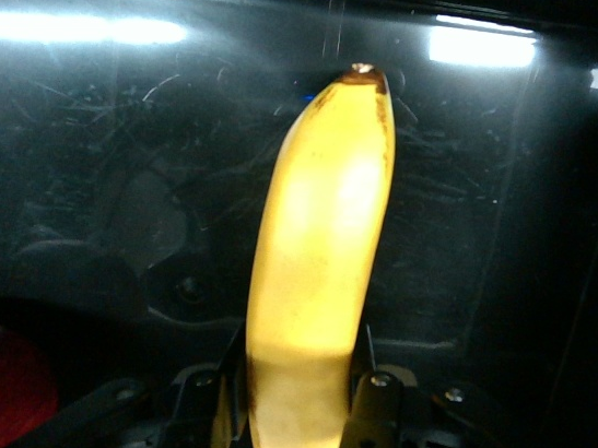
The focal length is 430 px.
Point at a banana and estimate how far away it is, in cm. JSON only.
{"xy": [320, 252], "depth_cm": 11.2}
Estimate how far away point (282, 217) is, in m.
0.112
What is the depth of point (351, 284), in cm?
11.6
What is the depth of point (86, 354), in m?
0.166
